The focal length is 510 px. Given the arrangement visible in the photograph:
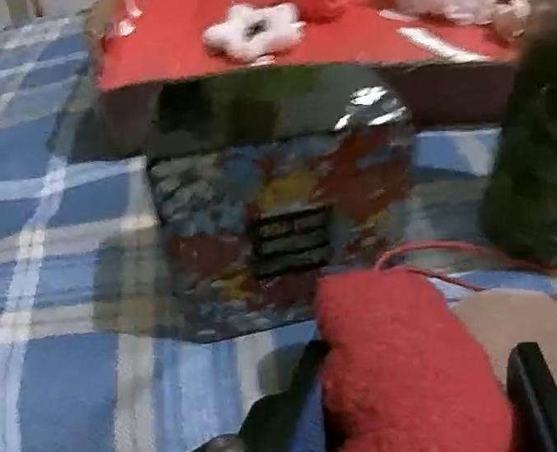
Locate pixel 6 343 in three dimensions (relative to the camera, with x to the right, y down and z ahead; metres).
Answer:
(-0.096, 0.038, 0.152)

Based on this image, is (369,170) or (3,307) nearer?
(369,170)

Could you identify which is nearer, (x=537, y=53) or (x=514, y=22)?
(x=537, y=53)

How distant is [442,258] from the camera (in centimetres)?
17.4

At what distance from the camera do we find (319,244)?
139 mm

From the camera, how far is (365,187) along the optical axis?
0.130m

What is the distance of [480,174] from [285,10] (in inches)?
7.20

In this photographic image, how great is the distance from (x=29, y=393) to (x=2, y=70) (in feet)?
0.949

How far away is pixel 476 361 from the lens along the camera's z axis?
99mm

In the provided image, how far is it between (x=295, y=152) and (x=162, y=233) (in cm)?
3.9

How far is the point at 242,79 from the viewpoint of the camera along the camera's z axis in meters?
0.141

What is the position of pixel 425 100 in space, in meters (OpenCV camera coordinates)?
(0.067, -0.059, 0.223)

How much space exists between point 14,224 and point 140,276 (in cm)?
7.4

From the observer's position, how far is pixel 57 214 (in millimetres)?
200

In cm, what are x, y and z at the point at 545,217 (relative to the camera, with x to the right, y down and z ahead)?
(9.0, -0.3, 15.4)

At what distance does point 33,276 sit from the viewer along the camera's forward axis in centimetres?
17.5

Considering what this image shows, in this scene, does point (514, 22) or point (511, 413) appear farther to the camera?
point (514, 22)

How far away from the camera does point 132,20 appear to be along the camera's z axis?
280 mm

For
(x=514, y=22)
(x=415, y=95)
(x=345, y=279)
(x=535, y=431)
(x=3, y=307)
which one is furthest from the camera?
(x=514, y=22)

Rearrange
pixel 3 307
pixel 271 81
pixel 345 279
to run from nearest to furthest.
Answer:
pixel 345 279
pixel 271 81
pixel 3 307

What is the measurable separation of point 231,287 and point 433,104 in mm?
142

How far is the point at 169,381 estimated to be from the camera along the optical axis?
0.141 metres
